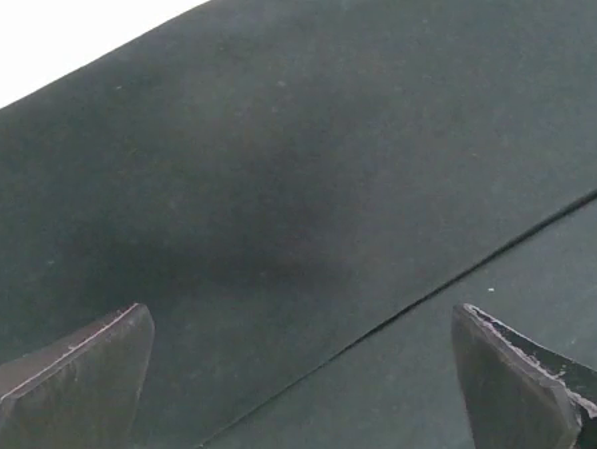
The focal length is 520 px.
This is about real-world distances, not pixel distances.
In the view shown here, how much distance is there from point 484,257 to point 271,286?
0.303 ft

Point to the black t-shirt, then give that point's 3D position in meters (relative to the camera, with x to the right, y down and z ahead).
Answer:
(319, 171), at (0.008, -0.019, 0.189)

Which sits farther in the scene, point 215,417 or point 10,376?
point 215,417

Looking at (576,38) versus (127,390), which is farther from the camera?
(576,38)

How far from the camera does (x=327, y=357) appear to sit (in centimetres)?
21.1

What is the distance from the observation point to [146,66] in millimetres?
165

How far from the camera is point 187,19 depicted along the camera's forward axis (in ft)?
0.540

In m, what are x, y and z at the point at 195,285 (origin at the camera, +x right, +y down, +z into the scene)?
(-0.037, 0.022, 0.188)

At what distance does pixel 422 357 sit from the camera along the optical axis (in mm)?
224

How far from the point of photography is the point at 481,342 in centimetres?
11.8

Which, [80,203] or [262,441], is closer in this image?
[80,203]

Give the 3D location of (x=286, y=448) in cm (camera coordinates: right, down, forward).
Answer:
(-0.5, 9.4, 21.8)

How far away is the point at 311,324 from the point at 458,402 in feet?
0.287

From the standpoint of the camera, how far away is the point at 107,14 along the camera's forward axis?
159mm

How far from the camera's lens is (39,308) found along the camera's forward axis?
177mm

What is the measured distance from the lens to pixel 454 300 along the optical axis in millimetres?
220

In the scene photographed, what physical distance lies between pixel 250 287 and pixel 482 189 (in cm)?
10.2

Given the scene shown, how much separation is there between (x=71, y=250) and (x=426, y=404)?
16.1cm
